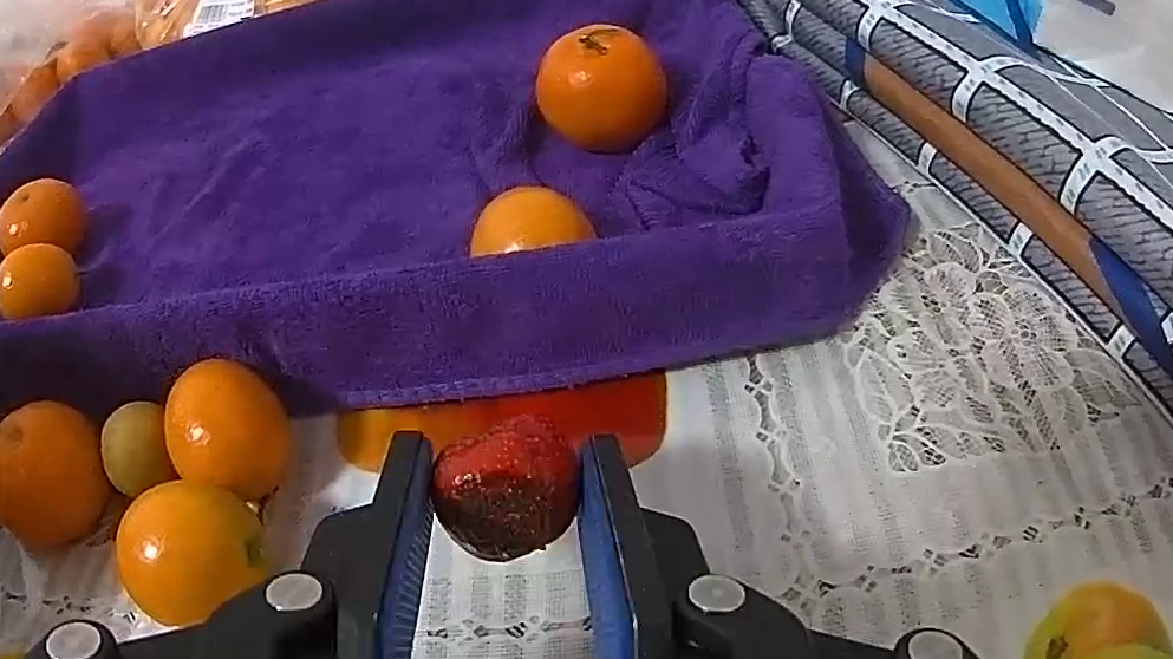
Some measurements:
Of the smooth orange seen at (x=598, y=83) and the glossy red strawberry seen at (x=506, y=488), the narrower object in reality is the glossy red strawberry.
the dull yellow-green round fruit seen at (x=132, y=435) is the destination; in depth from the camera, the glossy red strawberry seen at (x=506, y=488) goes farther
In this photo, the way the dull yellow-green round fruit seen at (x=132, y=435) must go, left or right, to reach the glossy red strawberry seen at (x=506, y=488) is right.
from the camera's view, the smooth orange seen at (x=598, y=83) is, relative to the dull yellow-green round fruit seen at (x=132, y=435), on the right.
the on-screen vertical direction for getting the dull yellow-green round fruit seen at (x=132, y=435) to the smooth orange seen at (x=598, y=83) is up
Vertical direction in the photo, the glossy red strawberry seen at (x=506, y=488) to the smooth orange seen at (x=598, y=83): up.
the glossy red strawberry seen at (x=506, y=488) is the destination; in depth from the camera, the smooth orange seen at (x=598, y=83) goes closer
